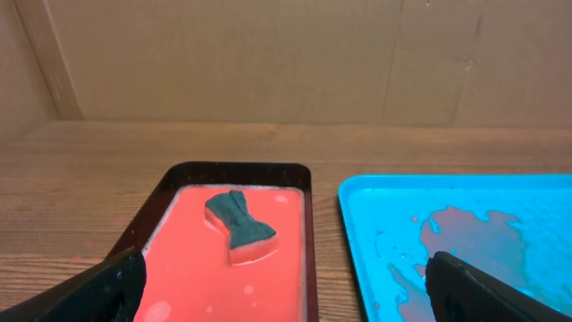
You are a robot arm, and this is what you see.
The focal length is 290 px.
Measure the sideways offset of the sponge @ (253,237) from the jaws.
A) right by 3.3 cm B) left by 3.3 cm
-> B) left by 3.3 cm
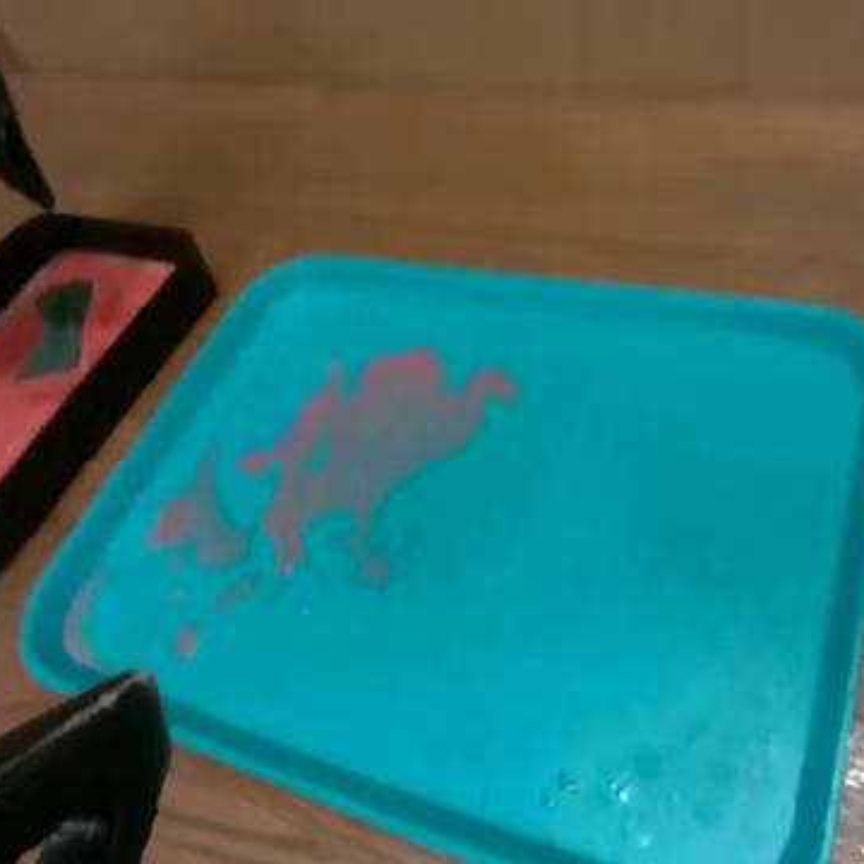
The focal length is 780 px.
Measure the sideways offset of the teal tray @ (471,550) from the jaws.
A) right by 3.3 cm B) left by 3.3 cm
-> B) left by 3.3 cm
